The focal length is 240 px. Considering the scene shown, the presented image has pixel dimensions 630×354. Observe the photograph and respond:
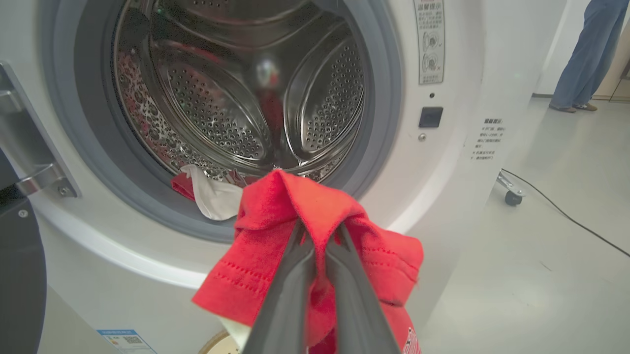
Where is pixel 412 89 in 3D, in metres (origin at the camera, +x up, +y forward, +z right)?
(0.101, 0.243, 0.100)

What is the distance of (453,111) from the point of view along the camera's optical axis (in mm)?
247

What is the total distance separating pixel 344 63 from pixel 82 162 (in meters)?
0.509

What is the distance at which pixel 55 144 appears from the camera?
0.236 meters

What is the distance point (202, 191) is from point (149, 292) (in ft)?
0.598

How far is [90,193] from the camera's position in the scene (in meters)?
0.272

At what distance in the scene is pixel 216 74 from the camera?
53.6cm

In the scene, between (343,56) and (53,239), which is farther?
(343,56)

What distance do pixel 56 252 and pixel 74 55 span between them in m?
0.267

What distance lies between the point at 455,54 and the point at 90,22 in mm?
332

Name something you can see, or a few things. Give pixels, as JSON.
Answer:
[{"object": "washing machine door", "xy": [19, 280]}]

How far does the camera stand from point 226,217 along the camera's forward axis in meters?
0.329

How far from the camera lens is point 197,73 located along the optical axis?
20.95 inches

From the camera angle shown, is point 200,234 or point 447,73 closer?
point 447,73

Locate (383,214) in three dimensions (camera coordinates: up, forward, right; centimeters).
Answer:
(-3.5, 31.7, 9.0)

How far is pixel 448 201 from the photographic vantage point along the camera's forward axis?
1.009 ft

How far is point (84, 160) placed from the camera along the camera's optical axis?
0.248m

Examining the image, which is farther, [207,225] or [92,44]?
[207,225]
